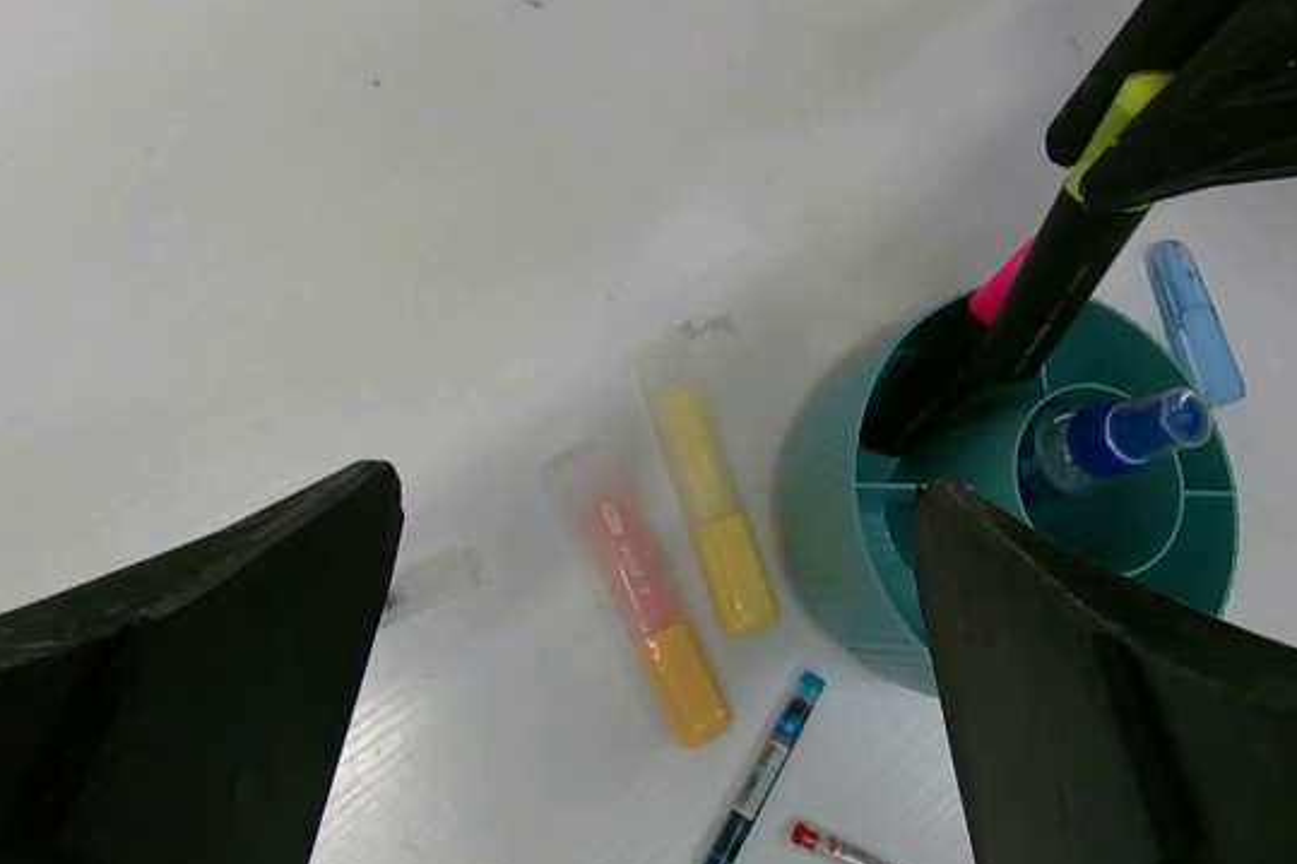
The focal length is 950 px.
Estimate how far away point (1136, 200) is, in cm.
23.6
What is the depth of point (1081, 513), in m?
0.323
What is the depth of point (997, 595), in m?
0.108
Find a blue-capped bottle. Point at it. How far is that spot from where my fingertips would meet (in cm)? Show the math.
Where the fingertips would meet: pixel (649, 492), depth ~ 14.9 cm
Blue-capped bottle: pixel (1091, 444), depth ~ 28.9 cm
Ahead = object depth - fingertip depth = 28.9 - 14.9 = 14.0 cm
Right of the fingertips ~ 13.0 cm
Down from the fingertips ~ 0.1 cm
Total distance = sqrt(ahead**2 + right**2 + down**2) = sqrt(14.0**2 + 13.0**2 + 0.1**2) = 19.1 cm
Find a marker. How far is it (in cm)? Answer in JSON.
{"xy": [780, 740], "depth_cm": 36.6}
